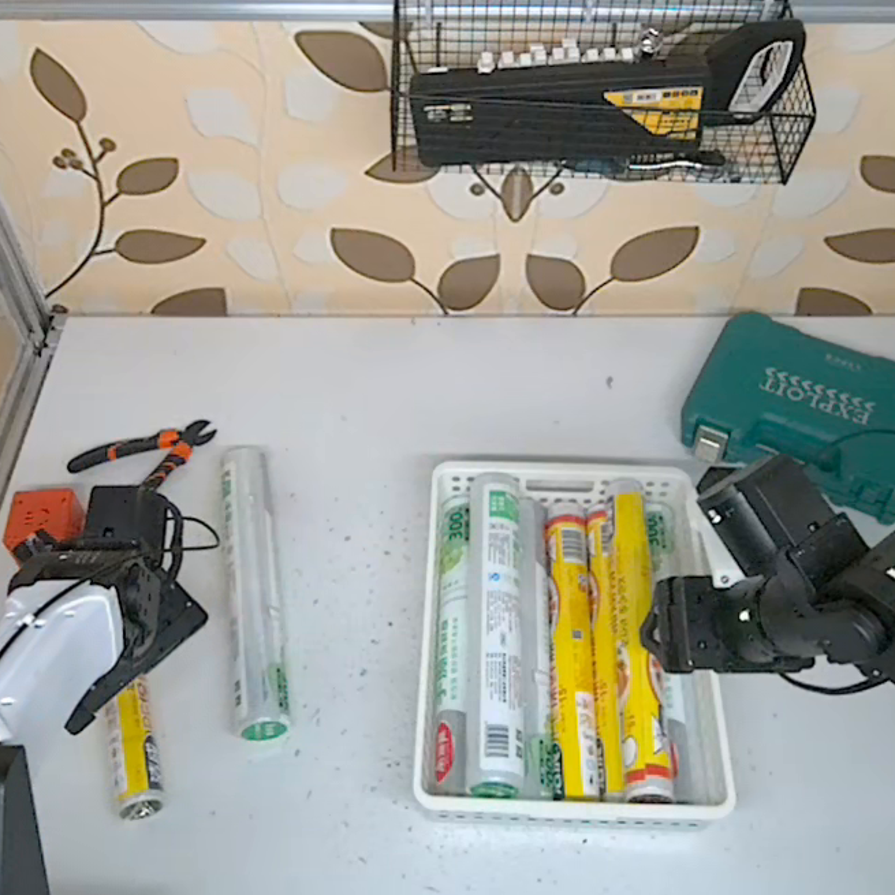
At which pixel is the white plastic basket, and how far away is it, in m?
(539, 703), 0.876 m
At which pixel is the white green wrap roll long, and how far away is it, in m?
(498, 711), 0.833 m
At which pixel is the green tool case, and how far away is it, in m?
(860, 428), 1.067 m
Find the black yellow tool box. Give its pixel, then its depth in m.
(662, 93), 0.822 m
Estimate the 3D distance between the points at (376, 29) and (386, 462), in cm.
43.9
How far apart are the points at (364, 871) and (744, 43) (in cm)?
75.7
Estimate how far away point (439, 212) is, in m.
1.14
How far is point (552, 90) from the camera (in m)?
0.83
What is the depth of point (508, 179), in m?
1.11
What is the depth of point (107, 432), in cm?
111.6
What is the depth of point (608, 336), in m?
1.22
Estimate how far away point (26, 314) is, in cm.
123.7
